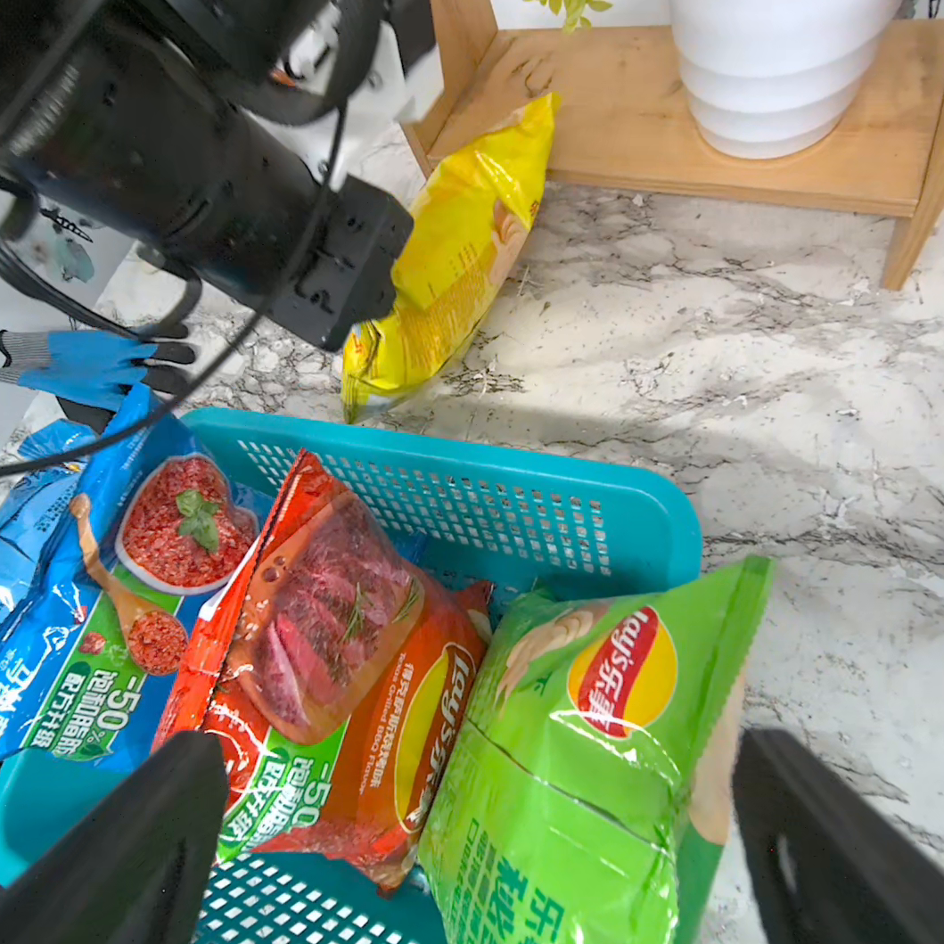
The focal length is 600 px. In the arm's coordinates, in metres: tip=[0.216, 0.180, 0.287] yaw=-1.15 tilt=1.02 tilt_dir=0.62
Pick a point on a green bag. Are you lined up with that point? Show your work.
Green bag: at (557, 836)
Where the gripper would land if lowered vertically: (575, 785)
Error right in the picture ~ -0.007 m
Error up in the picture ~ -0.012 m
Picture right, in the arm's axes = (cos(yaw), sin(yaw)) = (cos(-1.15), sin(-1.15)) = (0.408, -0.913)
Picture up, in the arm's axes = (-sin(yaw), cos(yaw)) = (0.913, 0.408)
Move = error right * picture right + error up * picture up = -0.007 * (0.408, -0.913) + (-0.012) * (0.913, 0.408) = (-0.014, 0.001) m
New position = tip + move = (0.216, 0.180) + (-0.014, 0.001) = (0.202, 0.181) m
Distance to move = sqrt((-0.014)**2 + 0.001**2) = 0.014 m
Lined up (within 0.02 m)? 0.014 < 0.02, so yes
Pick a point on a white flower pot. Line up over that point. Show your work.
White flower pot: at (776, 45)
Where the gripper would land if lowered vertically: (575, 785)
Error right in the picture ~ 0.130 m
Error up in the picture ~ 0.310 m
Picture right, in the arm's axes = (cos(yaw), sin(yaw)) = (cos(-1.15), sin(-1.15)) = (0.408, -0.913)
Picture up, in the arm's axes = (-sin(yaw), cos(yaw)) = (0.913, 0.408)
Move = error right * picture right + error up * picture up = 0.130 * (0.408, -0.913) + 0.310 * (0.913, 0.408) = (0.336, 0.008) m
New position = tip + move = (0.216, 0.180) + (0.336, 0.008) = (0.552, 0.188) m
Distance to move = sqrt(0.336**2 + 0.008**2) = 0.336 m
Lined up to begin with (within 0.02 m)? 0.336 >= 0.02, so no
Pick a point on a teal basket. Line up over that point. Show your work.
Teal basket: at (521, 516)
Where the gripper would land if lowered vertically: (575, 785)
Error right in the picture ~ -0.037 m
Error up in the picture ~ 0.128 m
Picture right, in the arm's axes = (cos(yaw), sin(yaw)) = (cos(-1.15), sin(-1.15)) = (0.408, -0.913)
Picture up, in the arm's axes = (-sin(yaw), cos(yaw)) = (0.913, 0.408)
Move = error right * picture right + error up * picture up = -0.037 * (0.408, -0.913) + 0.128 * (0.913, 0.408) = (0.102, 0.086) m
New position = tip + move = (0.216, 0.180) + (0.102, 0.086) = (0.318, 0.266) m
Distance to move = sqrt(0.102**2 + 0.086**2) = 0.133 m
Lined up to begin with (within 0.02 m)? 0.133 >= 0.02, so no
